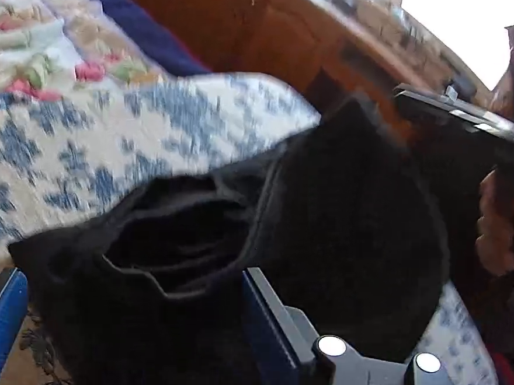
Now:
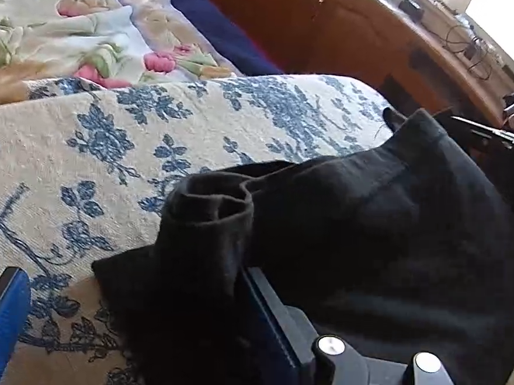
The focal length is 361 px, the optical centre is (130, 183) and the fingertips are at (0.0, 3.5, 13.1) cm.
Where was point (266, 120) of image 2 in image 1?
[163, 122]
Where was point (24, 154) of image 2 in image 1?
out of view
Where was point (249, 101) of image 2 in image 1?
[147, 107]
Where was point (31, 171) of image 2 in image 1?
out of view
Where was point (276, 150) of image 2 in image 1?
[171, 149]
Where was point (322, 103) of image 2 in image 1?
[223, 103]
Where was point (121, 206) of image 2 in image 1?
[29, 202]
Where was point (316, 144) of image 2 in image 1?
[212, 142]
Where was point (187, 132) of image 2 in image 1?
[88, 137]
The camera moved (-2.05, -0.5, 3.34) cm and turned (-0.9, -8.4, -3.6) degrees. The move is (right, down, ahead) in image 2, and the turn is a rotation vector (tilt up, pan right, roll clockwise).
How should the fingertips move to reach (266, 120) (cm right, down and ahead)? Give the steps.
Same point in image 1: (163, 122)
Lens distortion: too large to triangulate
Estimated depth ≈ 20.1 cm
Right of the camera ≈ 8.0 cm
Down from the camera ≈ -3.7 cm
From the fingertips = (right, down, depth) − fingertips = (8.0, -3.7, 20.1) − (0.0, 3.5, 13.1) = (8.0, -7.2, 7.0) cm
Between the fingers? no
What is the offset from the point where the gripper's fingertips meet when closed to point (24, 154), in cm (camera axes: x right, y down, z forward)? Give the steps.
Same point in image 1: out of view, so can't triangulate
Estimated depth ≈ 14.8 cm
Right of the camera ≈ -4.5 cm
Down from the camera ≈ -1.2 cm
From the fingertips = (right, down, depth) − fingertips = (-4.5, -1.2, 14.8) − (0.0, 3.5, 13.1) = (-4.5, -4.7, 1.7) cm
Between the fingers? no
